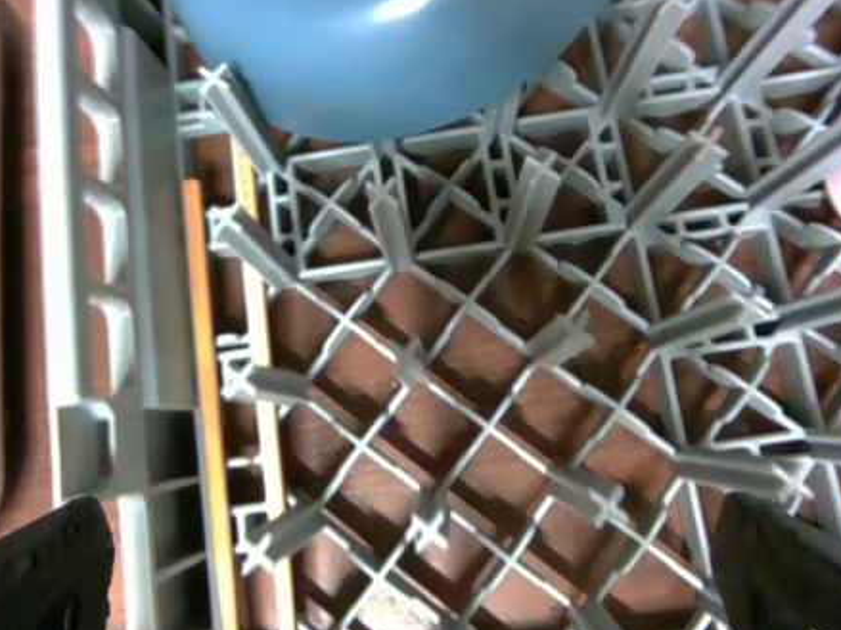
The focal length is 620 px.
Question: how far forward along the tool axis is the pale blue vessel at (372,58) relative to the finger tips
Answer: Estimated 0.151 meters.

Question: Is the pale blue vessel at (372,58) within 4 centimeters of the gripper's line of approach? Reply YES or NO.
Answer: NO

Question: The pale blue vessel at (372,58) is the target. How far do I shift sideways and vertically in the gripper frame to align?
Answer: You'd move 0.009 meters left and 0.065 meters up.

